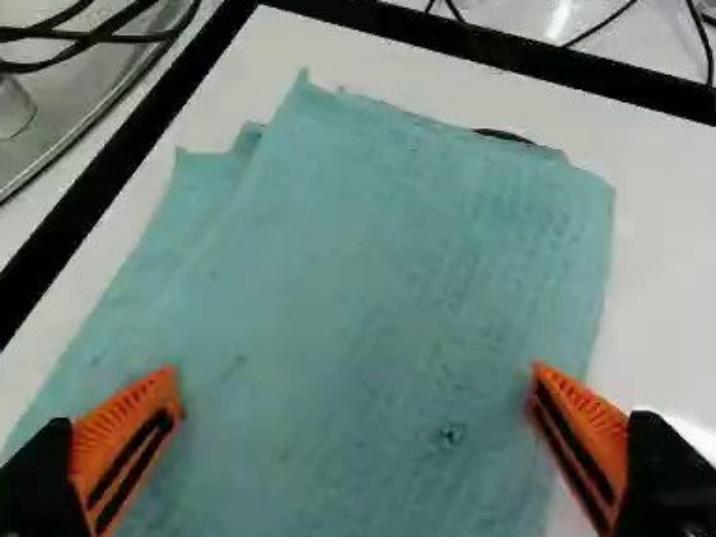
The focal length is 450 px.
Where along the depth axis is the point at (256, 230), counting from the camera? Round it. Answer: ~0.21 m.
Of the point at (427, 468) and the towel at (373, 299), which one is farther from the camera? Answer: The towel at (373, 299).
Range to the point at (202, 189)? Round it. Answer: ~0.22 m.
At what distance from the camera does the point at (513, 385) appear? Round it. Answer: ~0.18 m.
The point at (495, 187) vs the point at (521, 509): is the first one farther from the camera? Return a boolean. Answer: True
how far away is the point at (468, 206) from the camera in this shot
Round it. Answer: ~0.22 m.
